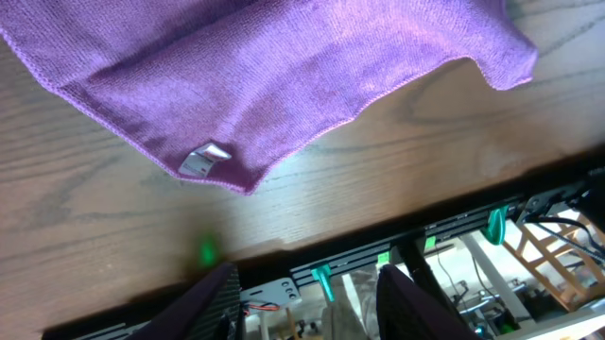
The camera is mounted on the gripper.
Q: Determine if the white tag is positioned left of the end effector. Return a boolean.
A: true
Q: Is the cloth at pixel (242, 75) leftwards compared to the claw? Return a boolean.
A: true
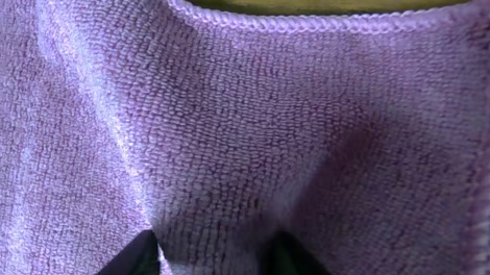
Q: Determine if the cloth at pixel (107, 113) is positioned left of the end effector. Return a boolean.
A: true
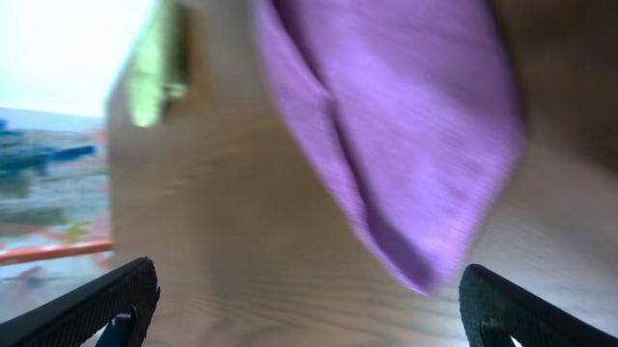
Q: Determine if the cloth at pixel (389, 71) is positioned left of the end effector. Return a boolean.
A: false
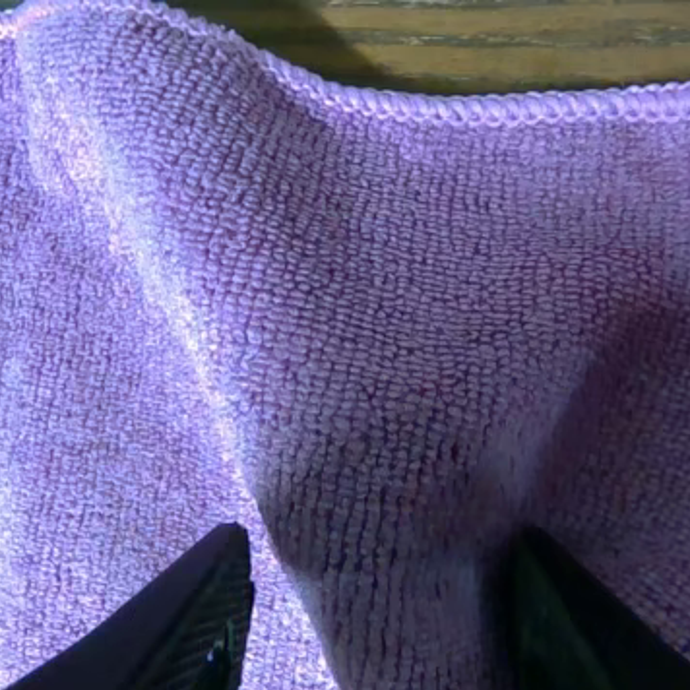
Q: Determine if the cloth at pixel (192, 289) is positioned left of the end effector. Return a boolean.
A: true
